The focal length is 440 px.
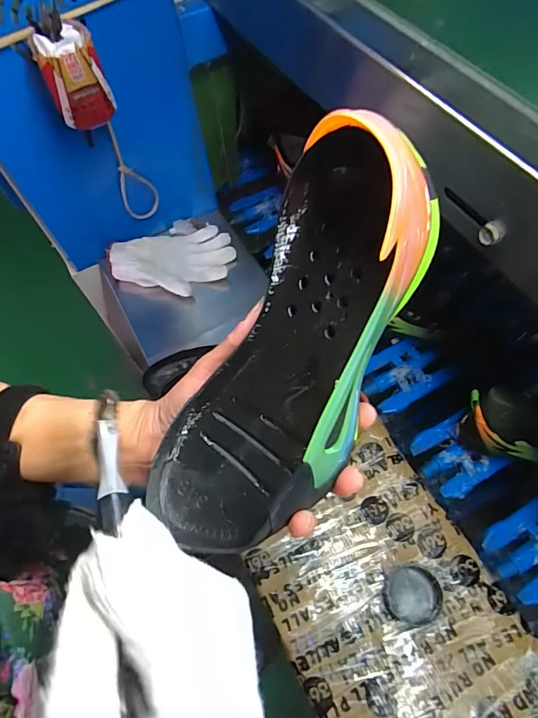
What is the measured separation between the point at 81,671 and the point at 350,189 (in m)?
0.237

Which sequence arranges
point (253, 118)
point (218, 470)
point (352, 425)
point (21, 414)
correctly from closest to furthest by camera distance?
point (352, 425) → point (218, 470) → point (21, 414) → point (253, 118)

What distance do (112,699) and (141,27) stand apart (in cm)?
69.8

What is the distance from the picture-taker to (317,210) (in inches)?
9.37

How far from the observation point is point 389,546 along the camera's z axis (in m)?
0.524

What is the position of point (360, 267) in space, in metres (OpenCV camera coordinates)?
(0.047, -0.047, 0.226)

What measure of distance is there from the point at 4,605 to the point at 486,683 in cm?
47.2

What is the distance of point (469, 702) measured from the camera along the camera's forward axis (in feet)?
1.484

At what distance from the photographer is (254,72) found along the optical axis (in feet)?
2.384

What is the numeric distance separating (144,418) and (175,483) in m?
0.053

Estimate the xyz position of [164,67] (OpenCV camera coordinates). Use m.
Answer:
(-0.147, -0.410, 0.631)

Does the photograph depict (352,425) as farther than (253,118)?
No

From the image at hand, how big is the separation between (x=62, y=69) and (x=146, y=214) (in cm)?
28.2

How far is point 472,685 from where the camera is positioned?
1.507ft

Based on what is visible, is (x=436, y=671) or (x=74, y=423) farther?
(x=436, y=671)

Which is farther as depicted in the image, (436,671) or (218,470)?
(436,671)

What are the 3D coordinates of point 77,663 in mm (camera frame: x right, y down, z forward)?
(-71, 113, 163)

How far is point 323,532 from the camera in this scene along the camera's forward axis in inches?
21.12

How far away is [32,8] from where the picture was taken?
48.4 centimetres

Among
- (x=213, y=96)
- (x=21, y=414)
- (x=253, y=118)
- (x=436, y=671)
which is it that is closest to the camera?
(x=21, y=414)

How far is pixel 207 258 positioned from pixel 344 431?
22.74 inches

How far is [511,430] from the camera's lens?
531 mm

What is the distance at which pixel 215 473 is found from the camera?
26.4 centimetres
